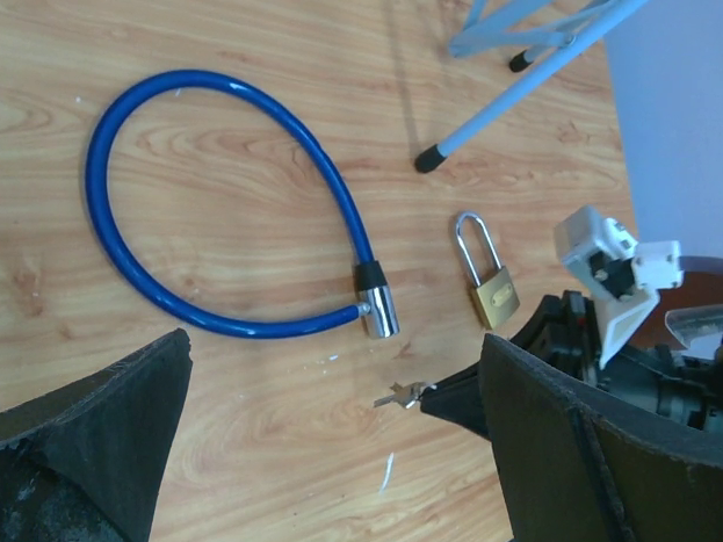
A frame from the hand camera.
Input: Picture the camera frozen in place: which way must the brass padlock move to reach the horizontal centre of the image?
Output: left
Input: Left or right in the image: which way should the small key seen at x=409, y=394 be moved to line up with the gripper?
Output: left
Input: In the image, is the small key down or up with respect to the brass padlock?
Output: down
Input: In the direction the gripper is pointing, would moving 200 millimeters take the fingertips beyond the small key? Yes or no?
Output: yes
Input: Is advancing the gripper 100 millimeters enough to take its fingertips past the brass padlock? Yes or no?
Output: no
